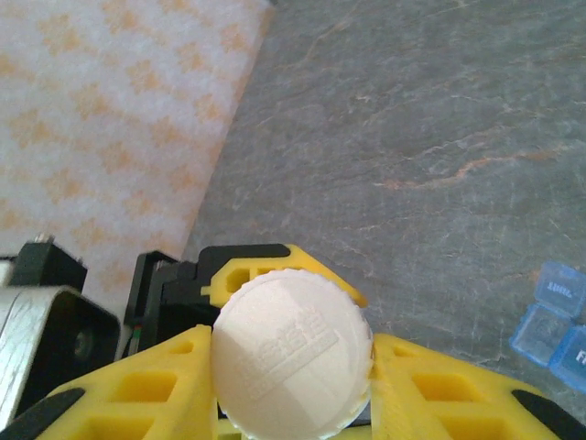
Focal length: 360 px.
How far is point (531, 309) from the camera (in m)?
0.263
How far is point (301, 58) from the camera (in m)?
0.559
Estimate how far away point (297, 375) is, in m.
0.084
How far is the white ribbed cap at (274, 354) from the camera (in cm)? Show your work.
Real span ~ 3.7 cm
Edge pixels: (211, 354), (371, 354)
Span in pixels = 371 - 211 = 160 px
Depth = focal length * real span / span in pixels = 360 * 3.7 / 160 = 8.3 cm
